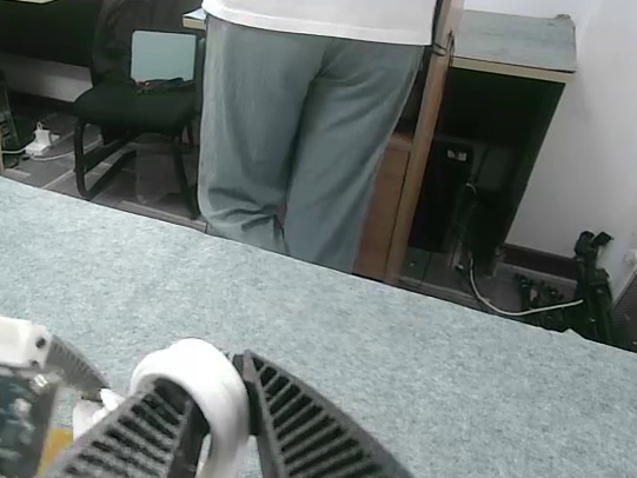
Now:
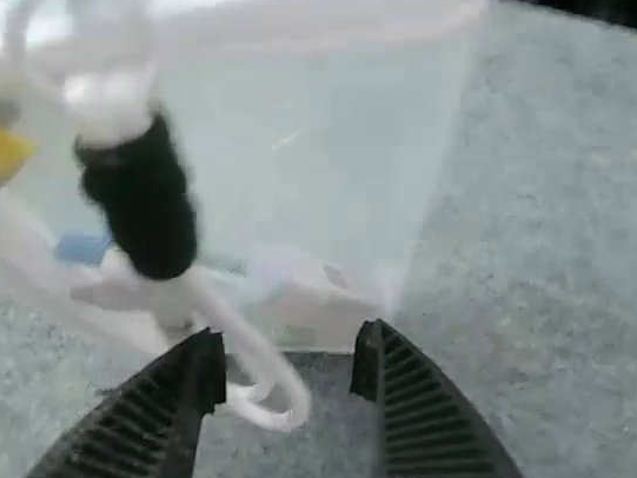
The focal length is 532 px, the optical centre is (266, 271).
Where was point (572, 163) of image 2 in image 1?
[387, 377]
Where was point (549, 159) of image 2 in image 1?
[373, 375]
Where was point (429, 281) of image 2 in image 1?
hidden
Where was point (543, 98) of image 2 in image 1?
[369, 337]
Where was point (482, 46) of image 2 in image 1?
[332, 305]
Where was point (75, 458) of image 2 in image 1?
on the gripper
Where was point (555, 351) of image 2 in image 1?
out of view
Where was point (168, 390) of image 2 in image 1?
on the gripper
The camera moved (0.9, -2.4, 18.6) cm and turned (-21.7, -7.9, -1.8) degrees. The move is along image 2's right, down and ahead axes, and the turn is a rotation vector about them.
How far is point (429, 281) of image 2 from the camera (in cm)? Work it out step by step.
In image 1: hidden, so can't triangulate
Depth: about 28.5 cm
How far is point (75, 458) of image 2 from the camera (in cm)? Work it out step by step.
In image 1: it moves with the camera, so can't triangulate
Depth: about 8.7 cm
